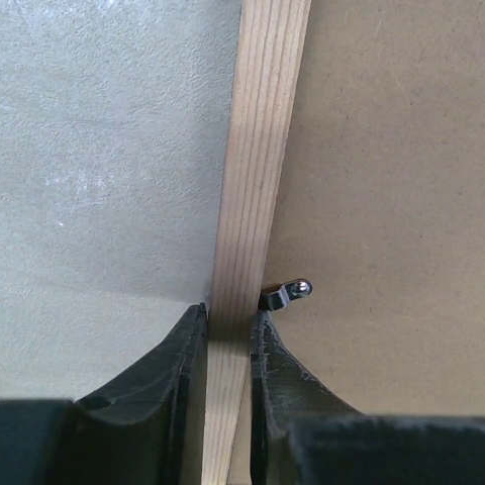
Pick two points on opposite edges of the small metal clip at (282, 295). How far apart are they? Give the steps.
Physical size ≈ 1.9 cm
Edge pixels: (259, 302), (311, 288)
Size in pixels = √((311 - 259)² + (302 - 288)²) = 54 px
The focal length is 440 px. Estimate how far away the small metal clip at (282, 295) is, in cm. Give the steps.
Distance from the camera = focal length · physical size / size in pixels = 440 · 1.9 / 54 = 15.5 cm
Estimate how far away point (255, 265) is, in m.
0.14
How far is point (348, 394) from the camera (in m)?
0.18
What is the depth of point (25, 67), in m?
0.12
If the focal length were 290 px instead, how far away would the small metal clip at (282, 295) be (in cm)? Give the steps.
Distance from the camera = focal length · physical size / size in pixels = 290 · 1.9 / 54 = 10.2 cm
